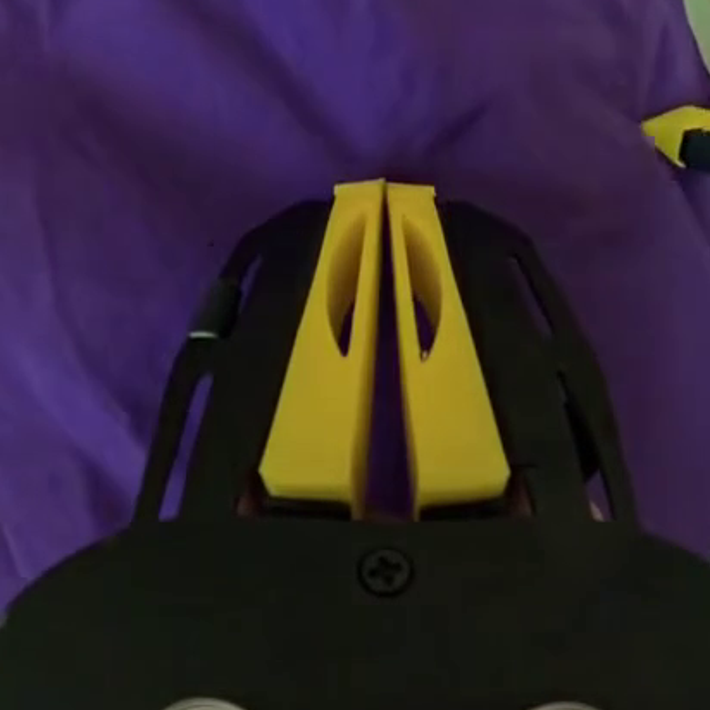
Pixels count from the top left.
1. Is it the case that pixel column 590, row 24 is closer to the camera than the point @ column 207, row 123? Reply YES or NO.
NO
2. Between the point @ column 207, row 123 and pixel column 109, row 312, what's the distance? (Unit: cm)
7.6 centimeters
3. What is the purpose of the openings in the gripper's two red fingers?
The fingers are yellow, not red.
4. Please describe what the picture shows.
The picture shows a black gripper with two yellow fingers held over a purple fabric, with part of another yellow and black object visible at the right edge.
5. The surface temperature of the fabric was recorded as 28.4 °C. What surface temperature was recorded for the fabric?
28.4 °C
6. What is the depth value of pixel column 112, row 123? (Unit: cm)
14.7 centimeters
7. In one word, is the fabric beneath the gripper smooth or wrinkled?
Wrinkled
